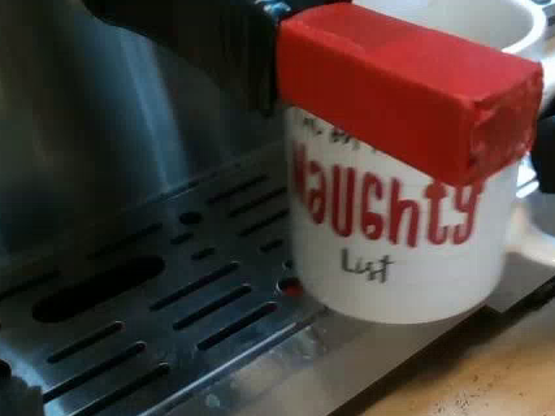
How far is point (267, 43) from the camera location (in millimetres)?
151

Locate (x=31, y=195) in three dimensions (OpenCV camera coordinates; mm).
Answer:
(-102, -5, 333)

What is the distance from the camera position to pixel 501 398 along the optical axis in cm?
32.3

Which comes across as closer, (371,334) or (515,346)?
(371,334)

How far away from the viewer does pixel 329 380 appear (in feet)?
0.946

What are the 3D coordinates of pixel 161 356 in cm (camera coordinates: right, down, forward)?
(-4.1, 5.2, 27.5)

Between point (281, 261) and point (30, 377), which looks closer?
point (30, 377)

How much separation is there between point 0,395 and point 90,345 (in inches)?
7.04

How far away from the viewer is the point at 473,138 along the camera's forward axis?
12.3 centimetres

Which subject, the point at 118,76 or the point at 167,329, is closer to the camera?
the point at 167,329

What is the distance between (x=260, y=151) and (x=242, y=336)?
146mm

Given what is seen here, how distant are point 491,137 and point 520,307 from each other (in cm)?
26.9

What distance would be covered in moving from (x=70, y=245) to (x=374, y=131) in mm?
233

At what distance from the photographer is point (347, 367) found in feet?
0.961

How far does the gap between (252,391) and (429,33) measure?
15.8 cm

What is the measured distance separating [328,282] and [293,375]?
1.39 inches

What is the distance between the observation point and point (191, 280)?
0.314m

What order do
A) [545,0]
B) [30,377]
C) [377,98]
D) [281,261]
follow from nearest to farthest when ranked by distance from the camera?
[377,98], [30,377], [281,261], [545,0]

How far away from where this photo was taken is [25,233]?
336mm

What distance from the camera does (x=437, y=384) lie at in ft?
1.087

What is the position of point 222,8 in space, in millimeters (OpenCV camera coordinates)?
(-11, -39, 157)

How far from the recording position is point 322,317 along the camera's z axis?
290 mm

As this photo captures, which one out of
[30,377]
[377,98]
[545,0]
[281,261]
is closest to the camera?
[377,98]
